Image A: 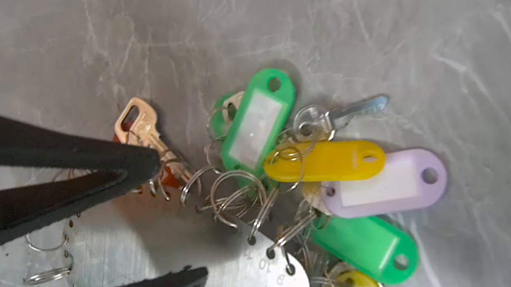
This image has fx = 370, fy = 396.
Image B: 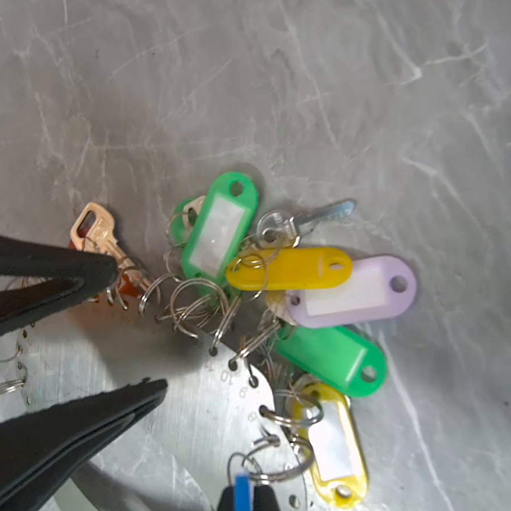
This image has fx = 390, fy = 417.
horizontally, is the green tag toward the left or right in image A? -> right
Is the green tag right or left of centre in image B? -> right
